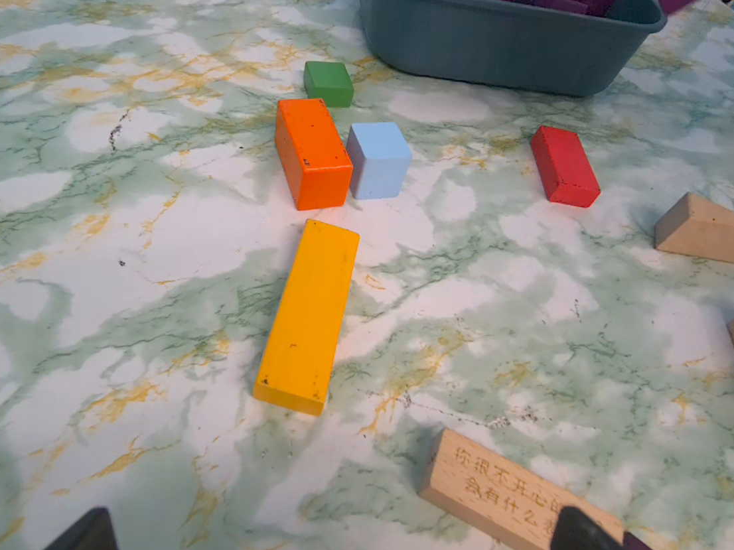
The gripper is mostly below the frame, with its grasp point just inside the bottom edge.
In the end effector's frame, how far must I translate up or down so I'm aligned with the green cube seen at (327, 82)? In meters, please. Up: 0.061 meters
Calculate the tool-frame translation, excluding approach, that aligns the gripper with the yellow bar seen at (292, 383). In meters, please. Left: 0.013 meters; down: 0.032 meters
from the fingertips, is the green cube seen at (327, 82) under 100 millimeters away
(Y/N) N
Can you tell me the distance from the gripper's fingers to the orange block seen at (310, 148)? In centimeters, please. 19.2 centimeters
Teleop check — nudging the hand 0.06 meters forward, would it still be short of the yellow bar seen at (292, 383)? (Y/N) Y
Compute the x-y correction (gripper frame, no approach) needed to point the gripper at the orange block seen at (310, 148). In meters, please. Left: 0.008 meters; up: 0.036 meters
